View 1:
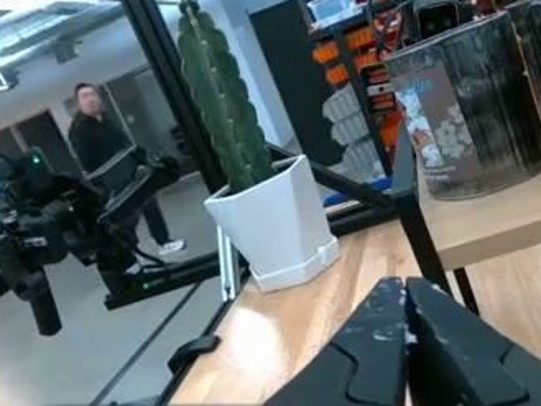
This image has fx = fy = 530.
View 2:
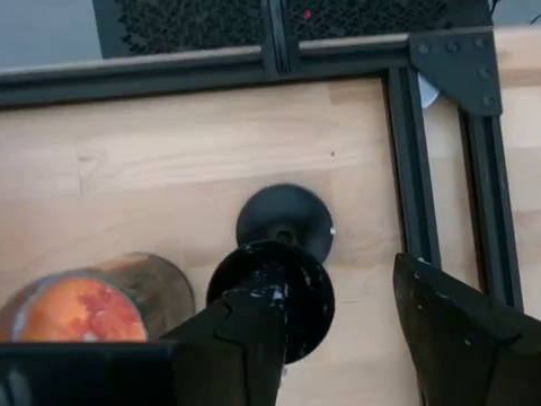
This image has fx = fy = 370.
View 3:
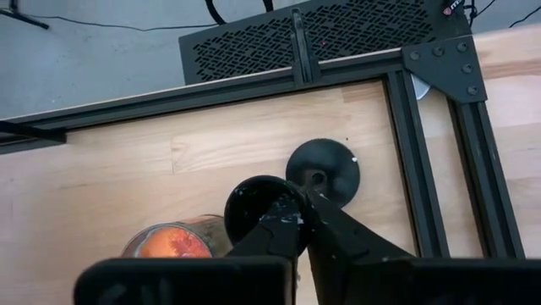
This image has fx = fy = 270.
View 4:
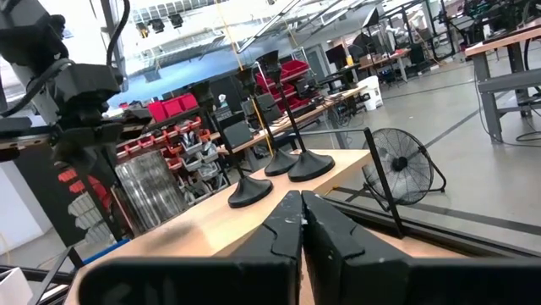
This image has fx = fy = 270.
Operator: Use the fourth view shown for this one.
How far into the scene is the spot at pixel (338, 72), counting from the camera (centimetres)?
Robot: 478.1
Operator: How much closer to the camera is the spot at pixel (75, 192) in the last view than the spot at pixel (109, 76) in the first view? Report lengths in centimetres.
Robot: 228.5
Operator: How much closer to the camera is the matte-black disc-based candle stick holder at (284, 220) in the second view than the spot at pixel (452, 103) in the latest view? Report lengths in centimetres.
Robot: 344.8
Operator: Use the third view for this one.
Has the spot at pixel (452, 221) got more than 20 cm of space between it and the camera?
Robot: Yep
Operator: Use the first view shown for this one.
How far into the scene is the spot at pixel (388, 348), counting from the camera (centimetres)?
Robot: 7.1
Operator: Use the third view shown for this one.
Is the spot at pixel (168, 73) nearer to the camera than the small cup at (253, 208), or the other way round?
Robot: small cup at (253, 208)
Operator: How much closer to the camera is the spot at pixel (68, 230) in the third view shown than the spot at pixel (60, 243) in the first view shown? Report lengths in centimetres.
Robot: 62.9
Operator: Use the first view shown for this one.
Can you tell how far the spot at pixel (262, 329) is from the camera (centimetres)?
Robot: 60.9
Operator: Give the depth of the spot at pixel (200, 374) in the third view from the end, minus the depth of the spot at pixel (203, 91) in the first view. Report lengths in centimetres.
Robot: -63.9
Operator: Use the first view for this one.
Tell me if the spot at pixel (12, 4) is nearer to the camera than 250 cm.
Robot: Nope
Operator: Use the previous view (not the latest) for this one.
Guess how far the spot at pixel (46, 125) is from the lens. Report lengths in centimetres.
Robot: 28.9
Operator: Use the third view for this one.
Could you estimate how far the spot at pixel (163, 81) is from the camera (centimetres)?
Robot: 116.5
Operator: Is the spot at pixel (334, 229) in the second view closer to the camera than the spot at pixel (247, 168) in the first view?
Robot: Yep
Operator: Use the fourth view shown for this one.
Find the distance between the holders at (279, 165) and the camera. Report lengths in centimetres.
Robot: 44.2
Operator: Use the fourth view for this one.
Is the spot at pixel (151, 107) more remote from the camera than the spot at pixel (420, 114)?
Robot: Nope
